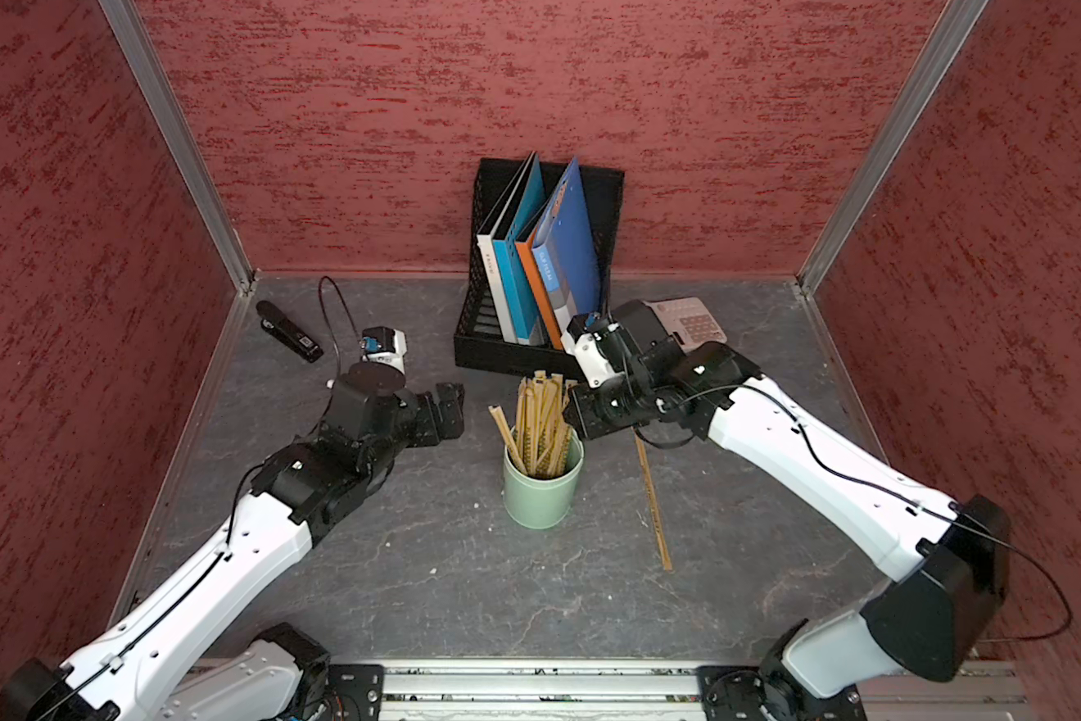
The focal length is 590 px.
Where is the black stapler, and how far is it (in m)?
(272, 316), 1.112 m
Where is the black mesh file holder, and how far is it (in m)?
(479, 336), 1.154 m
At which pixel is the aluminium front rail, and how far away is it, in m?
(454, 700), 0.767 m
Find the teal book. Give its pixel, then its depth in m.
(531, 201), 0.925 m
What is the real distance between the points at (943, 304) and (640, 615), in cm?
65.5
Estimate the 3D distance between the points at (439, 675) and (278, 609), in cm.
24.2
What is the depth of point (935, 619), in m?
0.42
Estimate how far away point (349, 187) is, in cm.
109.4
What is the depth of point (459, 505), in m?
0.92
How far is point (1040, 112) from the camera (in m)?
0.74
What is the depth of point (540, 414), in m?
0.82
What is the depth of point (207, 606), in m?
0.45
